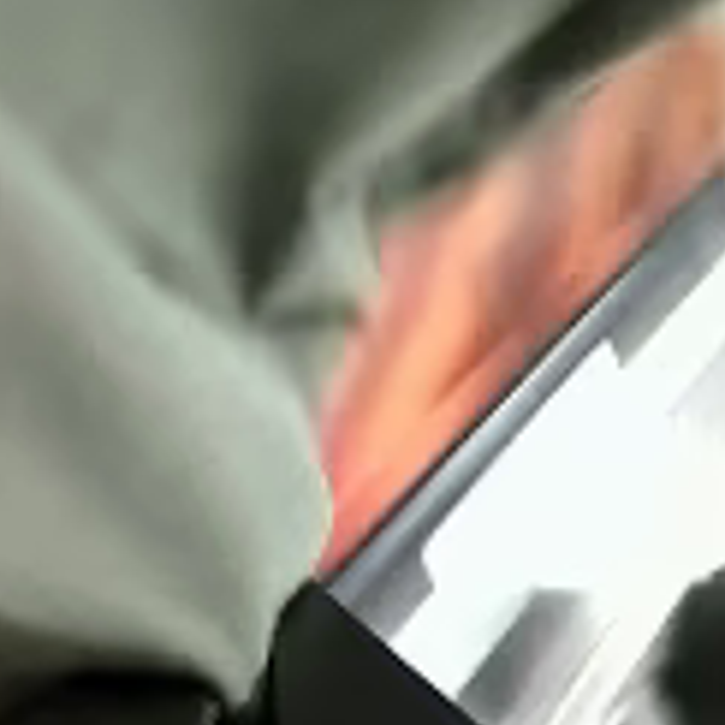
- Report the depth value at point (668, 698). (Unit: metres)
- 0.683 m
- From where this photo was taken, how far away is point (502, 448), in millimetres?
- 641 mm
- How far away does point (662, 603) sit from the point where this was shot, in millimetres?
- 694 mm
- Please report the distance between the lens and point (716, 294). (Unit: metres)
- 0.774 m
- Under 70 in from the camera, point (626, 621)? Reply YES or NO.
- YES
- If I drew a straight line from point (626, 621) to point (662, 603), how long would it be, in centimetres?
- 2.4 cm
